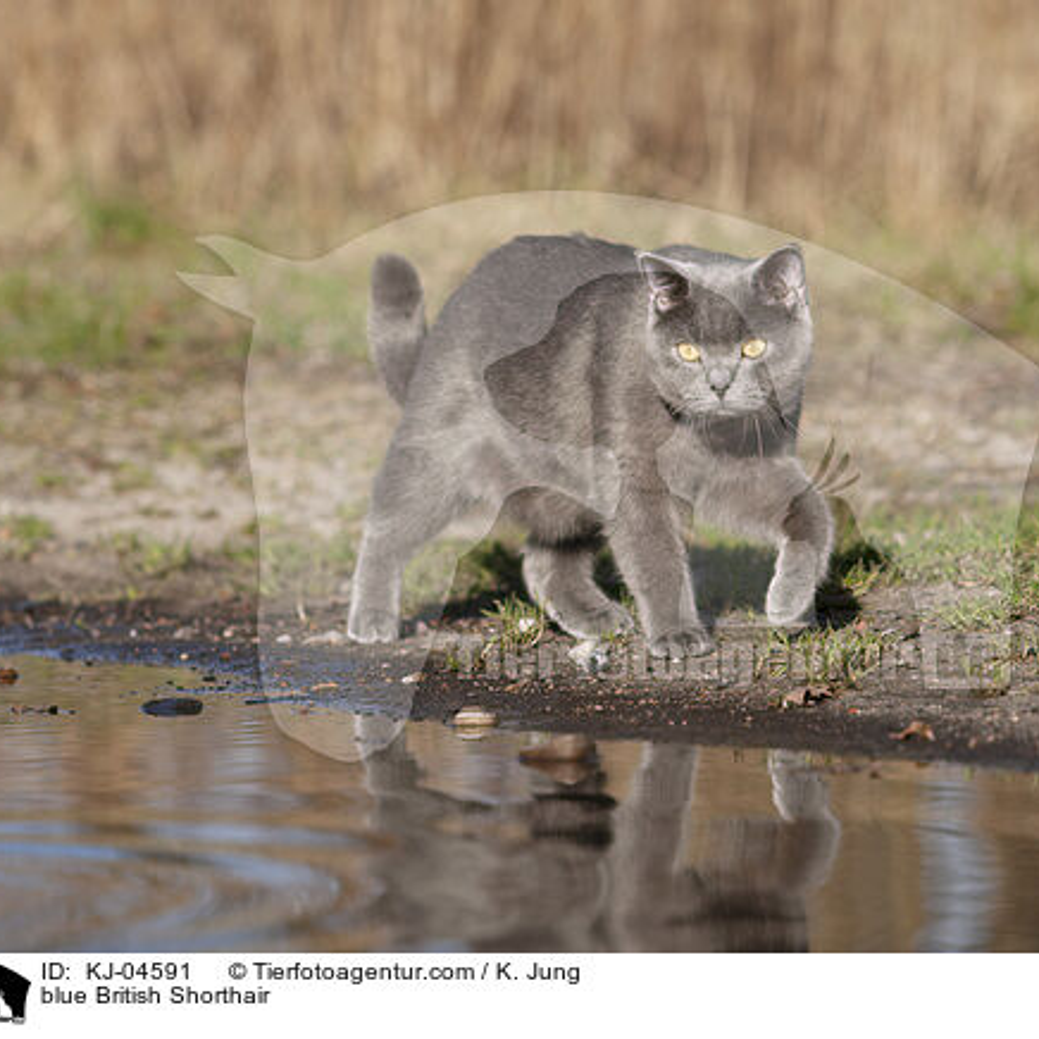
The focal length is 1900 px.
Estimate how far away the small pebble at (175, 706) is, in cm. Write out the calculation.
Opposite edges: (140, 707), (203, 706)
Real size ≈ 17.2 cm
Apparent size = √((203 - 140)² + (707 - 706)²) = 63 px
Distance from the camera = focal length × real size / apparent size = 1900 × 17.2 / 63 = 518.7 cm
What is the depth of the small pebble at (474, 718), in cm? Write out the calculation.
Opposite edges: (452, 718), (496, 718)
Real size ≈ 11.5 cm
Apparent size = 496 - 452 = 44 px
Distance from the camera = focal length × real size / apparent size = 1900 × 11.5 / 44 = 496.6 cm
